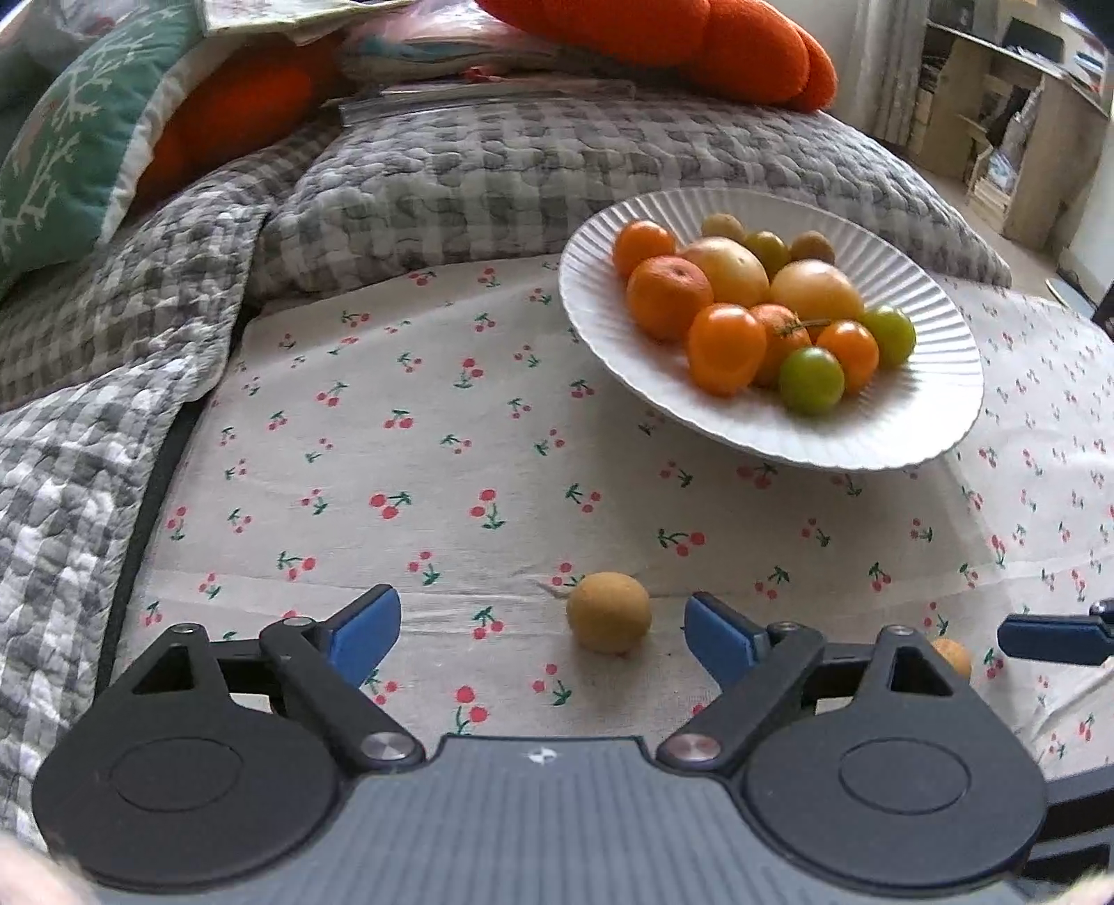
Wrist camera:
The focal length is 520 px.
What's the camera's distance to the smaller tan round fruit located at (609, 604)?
about 15.4 centimetres

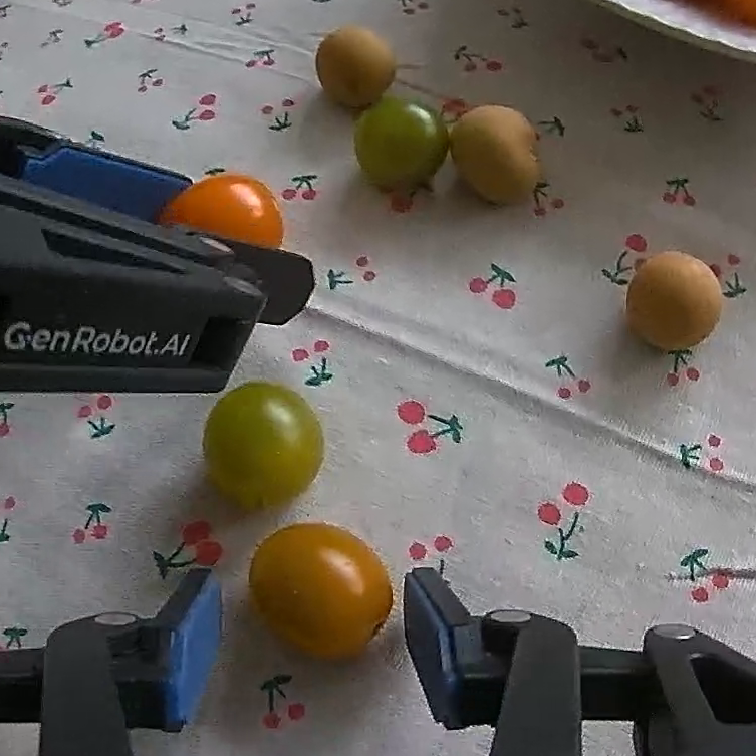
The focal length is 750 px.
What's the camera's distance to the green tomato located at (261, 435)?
about 17.0 centimetres

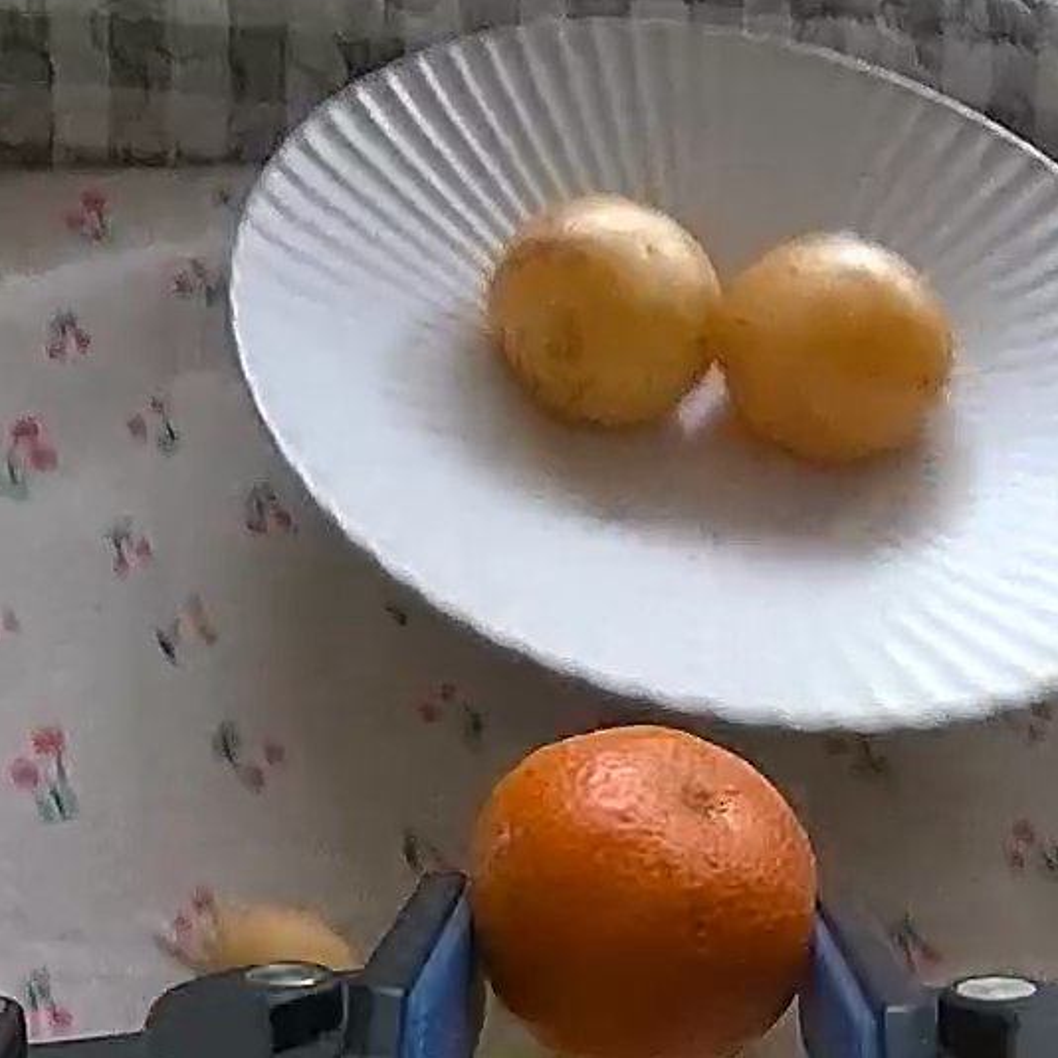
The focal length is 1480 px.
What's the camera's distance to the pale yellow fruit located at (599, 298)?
about 29.2 centimetres

